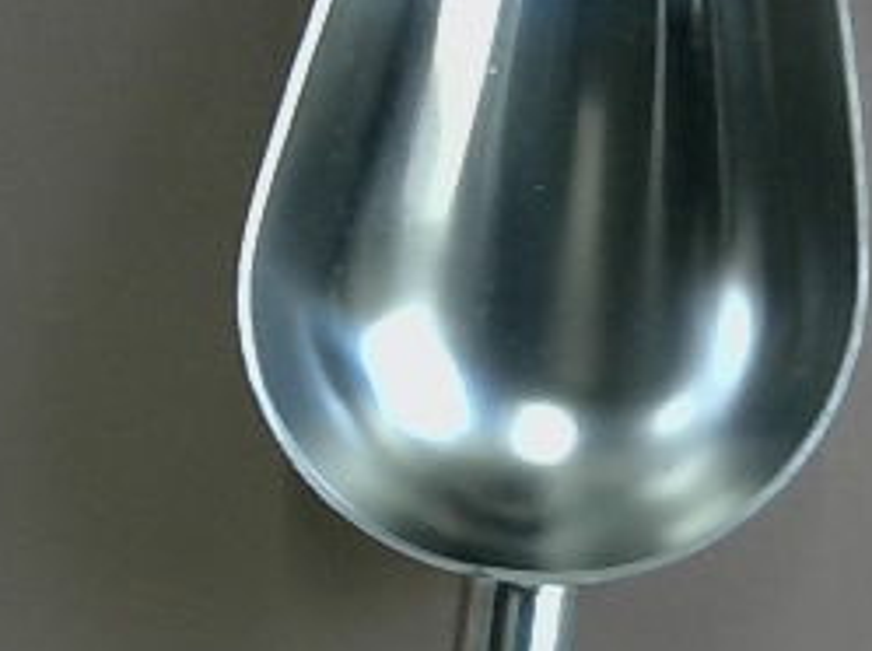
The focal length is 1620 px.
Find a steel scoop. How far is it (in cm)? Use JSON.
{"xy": [551, 302], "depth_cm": 26.4}
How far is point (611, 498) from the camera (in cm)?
25.5
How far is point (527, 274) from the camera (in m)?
0.264
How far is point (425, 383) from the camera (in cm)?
25.9
